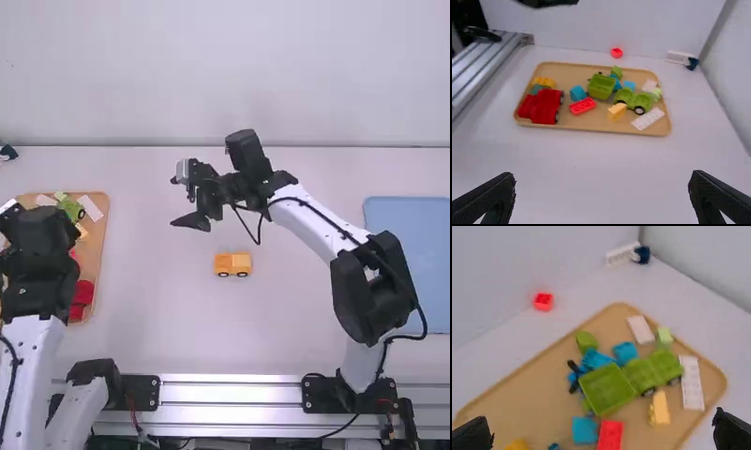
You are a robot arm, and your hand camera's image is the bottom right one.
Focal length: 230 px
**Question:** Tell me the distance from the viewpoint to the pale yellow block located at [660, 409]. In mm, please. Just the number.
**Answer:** 330

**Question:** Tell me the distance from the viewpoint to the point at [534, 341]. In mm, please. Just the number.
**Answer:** 446

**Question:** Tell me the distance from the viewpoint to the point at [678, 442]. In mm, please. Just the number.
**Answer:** 330

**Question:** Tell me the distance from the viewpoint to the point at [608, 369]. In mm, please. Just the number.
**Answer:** 356

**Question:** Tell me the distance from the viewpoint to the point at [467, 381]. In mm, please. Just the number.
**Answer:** 396

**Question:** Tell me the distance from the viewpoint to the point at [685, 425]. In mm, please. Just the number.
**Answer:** 345

